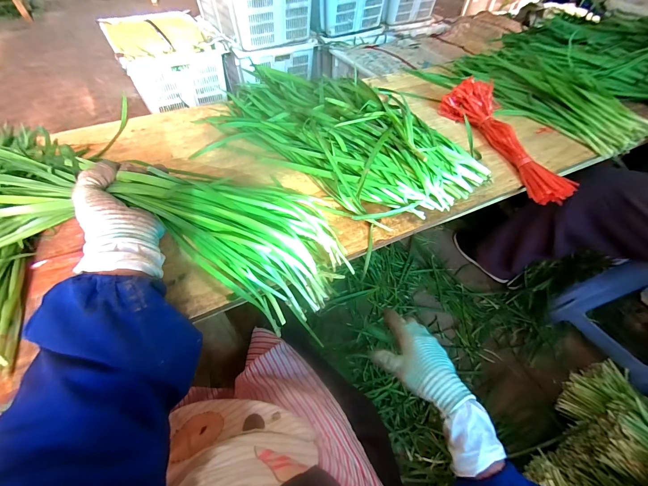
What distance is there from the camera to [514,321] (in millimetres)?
1012

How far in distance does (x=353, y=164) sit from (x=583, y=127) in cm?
53.0

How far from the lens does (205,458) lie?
300 mm

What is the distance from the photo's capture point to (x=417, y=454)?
736 millimetres

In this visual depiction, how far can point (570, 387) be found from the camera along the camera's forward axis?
0.780m

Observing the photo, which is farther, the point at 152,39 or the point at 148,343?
the point at 152,39

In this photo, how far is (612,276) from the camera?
839 millimetres

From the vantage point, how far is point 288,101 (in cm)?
53.9

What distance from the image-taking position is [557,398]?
835 millimetres

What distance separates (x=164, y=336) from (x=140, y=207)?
0.467ft

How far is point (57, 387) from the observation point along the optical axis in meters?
0.201

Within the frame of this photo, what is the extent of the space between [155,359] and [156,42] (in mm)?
1714

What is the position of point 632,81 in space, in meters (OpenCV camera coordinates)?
(0.791, -0.415, 0.711)

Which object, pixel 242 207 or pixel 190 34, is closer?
pixel 242 207

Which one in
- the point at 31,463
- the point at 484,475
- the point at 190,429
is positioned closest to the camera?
the point at 31,463

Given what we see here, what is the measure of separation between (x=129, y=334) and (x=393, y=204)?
351 mm

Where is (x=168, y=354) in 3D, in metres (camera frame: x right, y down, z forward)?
(-0.142, 0.102, 0.253)

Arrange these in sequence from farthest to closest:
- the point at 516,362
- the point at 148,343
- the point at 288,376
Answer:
the point at 516,362 → the point at 288,376 → the point at 148,343

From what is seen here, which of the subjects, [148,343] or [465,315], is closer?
[148,343]

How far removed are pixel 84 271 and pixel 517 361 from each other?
3.839 feet

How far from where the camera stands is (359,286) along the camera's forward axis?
1.036 meters

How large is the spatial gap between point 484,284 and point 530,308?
0.165 meters

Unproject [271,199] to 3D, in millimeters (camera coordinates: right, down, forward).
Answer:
(-65, -54, 341)
